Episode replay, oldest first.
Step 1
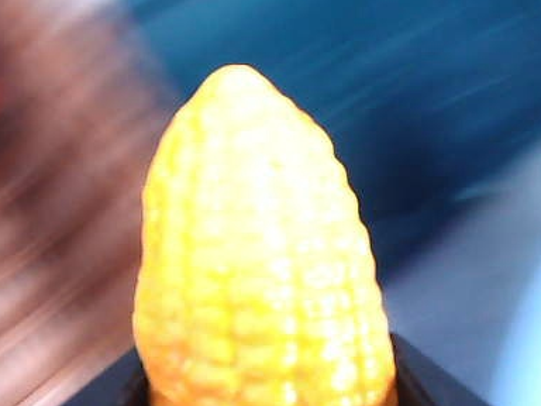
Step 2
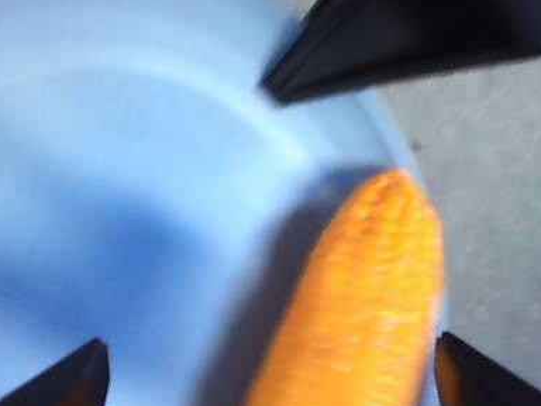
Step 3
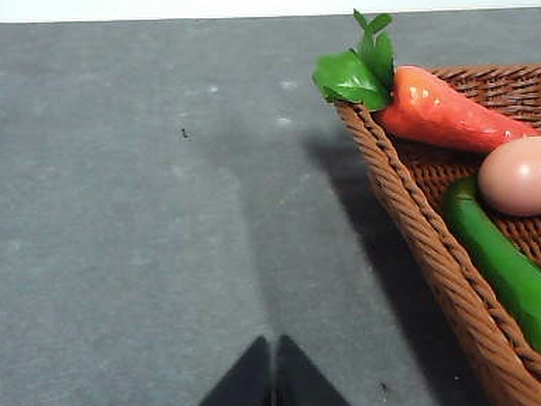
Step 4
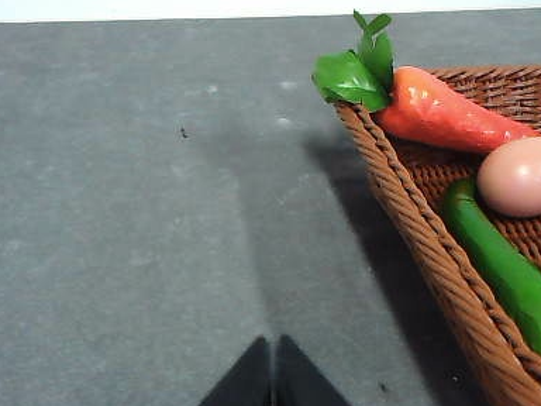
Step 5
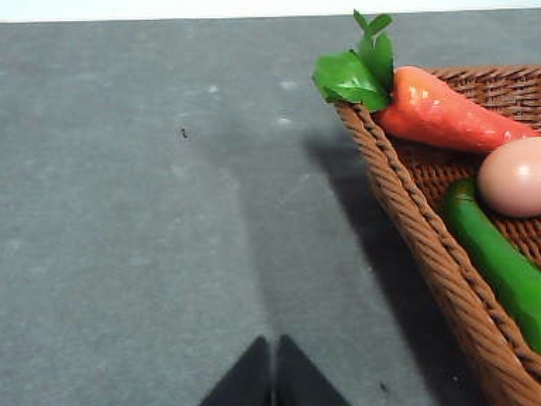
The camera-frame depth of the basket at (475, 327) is 9 inches.
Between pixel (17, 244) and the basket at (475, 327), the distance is 10 inches.
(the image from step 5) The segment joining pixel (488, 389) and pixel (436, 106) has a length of 7 inches.
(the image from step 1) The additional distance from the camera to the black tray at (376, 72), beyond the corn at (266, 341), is 9 inches.
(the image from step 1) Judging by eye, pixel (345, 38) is 13 inches from the camera.
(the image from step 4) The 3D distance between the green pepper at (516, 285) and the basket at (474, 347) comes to 3 inches.
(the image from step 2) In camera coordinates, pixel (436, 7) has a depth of 7 inches.
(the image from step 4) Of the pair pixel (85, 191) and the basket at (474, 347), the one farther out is pixel (85, 191).
